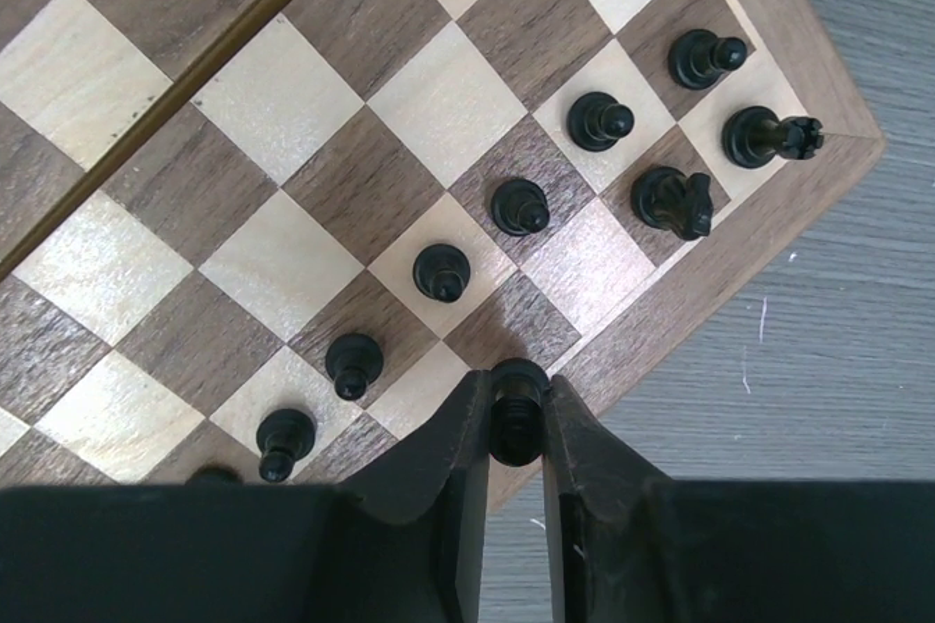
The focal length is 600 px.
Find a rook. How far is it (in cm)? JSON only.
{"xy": [767, 135], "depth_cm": 16.1}
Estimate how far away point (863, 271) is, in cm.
22.8
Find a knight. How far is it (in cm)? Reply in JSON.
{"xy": [678, 200], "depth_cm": 15.8}
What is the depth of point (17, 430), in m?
0.157
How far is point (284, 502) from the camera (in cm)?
3.4
